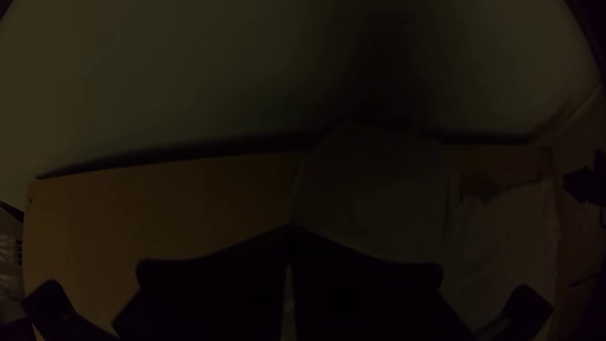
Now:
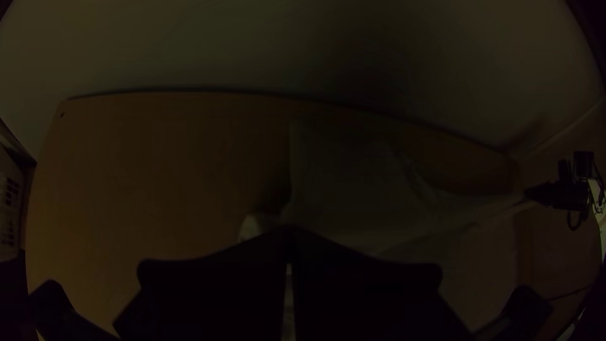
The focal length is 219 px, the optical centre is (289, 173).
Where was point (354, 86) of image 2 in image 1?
[358, 105]
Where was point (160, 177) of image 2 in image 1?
[122, 277]
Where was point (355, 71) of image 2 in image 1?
[355, 85]
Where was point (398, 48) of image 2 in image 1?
[416, 40]
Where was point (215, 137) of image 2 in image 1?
[172, 222]
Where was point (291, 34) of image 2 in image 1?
[236, 52]
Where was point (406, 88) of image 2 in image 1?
[430, 95]
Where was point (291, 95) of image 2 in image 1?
[271, 133]
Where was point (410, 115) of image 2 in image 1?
[437, 126]
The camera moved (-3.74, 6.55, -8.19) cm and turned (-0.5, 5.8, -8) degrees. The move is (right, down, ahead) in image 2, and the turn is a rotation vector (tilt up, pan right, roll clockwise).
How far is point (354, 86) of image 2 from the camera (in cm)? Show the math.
Match in image 1: (358, 105)
Lens distortion: too large to triangulate
Depth ≈ 28.4 cm
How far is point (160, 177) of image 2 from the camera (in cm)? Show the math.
Match in image 1: (122, 277)
Lens distortion: too large to triangulate
Depth ≈ 20.2 cm
